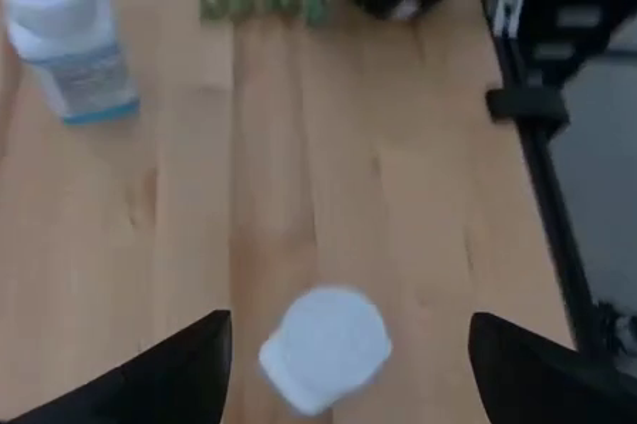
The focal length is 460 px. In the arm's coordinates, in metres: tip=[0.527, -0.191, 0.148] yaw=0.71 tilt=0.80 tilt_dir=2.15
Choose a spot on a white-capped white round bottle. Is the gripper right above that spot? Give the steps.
White-capped white round bottle: pixel (326, 347)
Going straight down, the gripper lands at: (324, 383)
Gap right in the image: about 0.001 m
Gap up in the image: about 0.011 m
Image right, in the arm's axes = (cos(yaw), sin(yaw)) = (cos(0.71), sin(0.71)) = (0.758, 0.652)
Image up, in the arm's axes = (-sin(yaw), cos(yaw)) = (-0.652, 0.758)
Move = gap right * image right + gap up * image up = 0.001 * (0.758, 0.652) + 0.011 * (-0.652, 0.758) = (-0.006, 0.009) m
New position = tip + move = (0.527, -0.191) + (-0.006, 0.009) = (0.521, -0.182) m
Distance to move = sqrt((-0.006)^2 + 0.009^2) = 0.011 m
Lined up (within 0.02 m)? 0.011 < 0.02, so yes
